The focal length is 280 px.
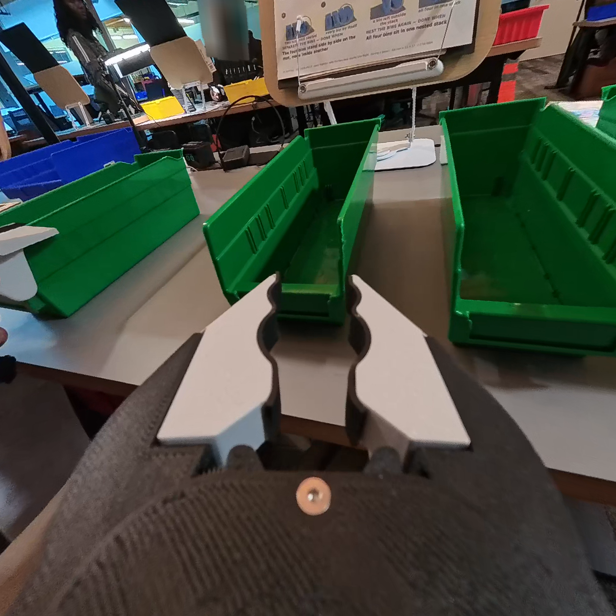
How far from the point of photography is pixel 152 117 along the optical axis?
80.97 inches

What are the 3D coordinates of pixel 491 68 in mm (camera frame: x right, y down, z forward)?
(968, -1268, 1430)

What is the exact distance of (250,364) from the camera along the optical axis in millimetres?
82

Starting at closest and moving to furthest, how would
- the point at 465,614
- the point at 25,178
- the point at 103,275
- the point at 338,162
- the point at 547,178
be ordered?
the point at 465,614 < the point at 547,178 < the point at 103,275 < the point at 338,162 < the point at 25,178

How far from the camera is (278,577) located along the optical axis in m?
0.042

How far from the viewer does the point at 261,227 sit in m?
0.272

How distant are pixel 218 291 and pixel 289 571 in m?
0.300

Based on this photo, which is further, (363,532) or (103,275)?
(103,275)

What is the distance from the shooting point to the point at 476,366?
0.196 m

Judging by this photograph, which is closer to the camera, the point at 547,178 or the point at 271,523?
the point at 271,523

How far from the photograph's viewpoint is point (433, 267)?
28.1 centimetres

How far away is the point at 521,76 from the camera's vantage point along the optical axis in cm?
426.8

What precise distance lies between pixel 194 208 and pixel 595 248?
515 mm

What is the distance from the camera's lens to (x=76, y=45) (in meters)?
2.314

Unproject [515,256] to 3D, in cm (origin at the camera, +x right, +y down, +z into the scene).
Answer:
(20.2, -5.1, 26.8)

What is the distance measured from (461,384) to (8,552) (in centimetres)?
41.6

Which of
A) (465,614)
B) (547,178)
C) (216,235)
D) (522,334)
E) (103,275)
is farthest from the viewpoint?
(103,275)

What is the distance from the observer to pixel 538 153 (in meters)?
0.281

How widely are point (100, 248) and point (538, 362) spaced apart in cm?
45.8

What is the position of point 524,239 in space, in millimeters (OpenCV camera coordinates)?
(224, -71, 284)

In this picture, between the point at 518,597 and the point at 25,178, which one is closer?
the point at 518,597

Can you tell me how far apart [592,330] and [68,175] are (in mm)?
940

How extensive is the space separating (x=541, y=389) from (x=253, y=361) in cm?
19.2
